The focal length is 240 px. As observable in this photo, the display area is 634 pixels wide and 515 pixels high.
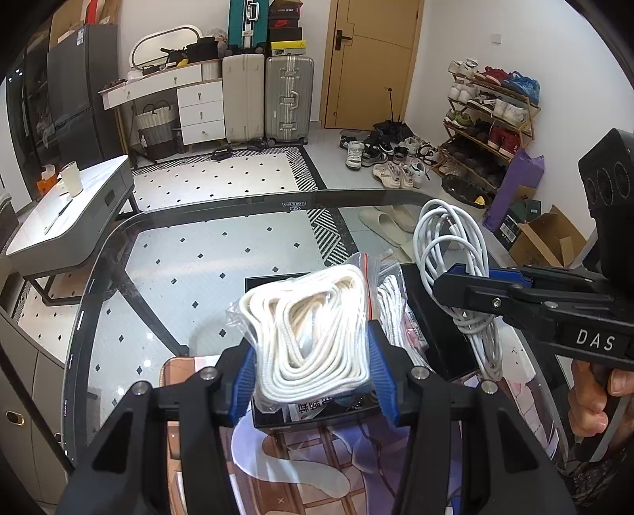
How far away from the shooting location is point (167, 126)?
55.01 inches

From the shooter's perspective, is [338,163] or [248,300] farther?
[338,163]

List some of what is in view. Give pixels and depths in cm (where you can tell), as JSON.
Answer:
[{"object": "cable", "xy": [452, 241]}, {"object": "white side table", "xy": [60, 222]}, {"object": "printed mat", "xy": [301, 464], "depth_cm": 15.2}, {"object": "glass table", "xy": [167, 253]}, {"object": "black open box", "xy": [436, 317], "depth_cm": 21.2}]

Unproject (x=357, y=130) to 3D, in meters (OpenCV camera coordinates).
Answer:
(0.428, -1.356, 2.208)

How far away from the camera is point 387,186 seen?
1.34 meters

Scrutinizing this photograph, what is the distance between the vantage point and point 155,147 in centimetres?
148.4

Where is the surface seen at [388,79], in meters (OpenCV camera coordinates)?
(0.710, -1.810, 1.808)

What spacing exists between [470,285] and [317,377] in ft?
0.30

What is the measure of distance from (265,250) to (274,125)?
1.21 metres

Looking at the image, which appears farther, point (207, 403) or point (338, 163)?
point (338, 163)

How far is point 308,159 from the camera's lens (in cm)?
156.5

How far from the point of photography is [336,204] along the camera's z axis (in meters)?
0.46

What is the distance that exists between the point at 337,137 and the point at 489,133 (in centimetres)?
130.9

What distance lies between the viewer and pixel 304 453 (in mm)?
160

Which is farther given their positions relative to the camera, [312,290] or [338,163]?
[338,163]

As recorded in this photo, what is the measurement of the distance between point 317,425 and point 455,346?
135mm

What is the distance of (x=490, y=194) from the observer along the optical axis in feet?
4.09

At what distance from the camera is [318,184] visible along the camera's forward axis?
133.2 centimetres
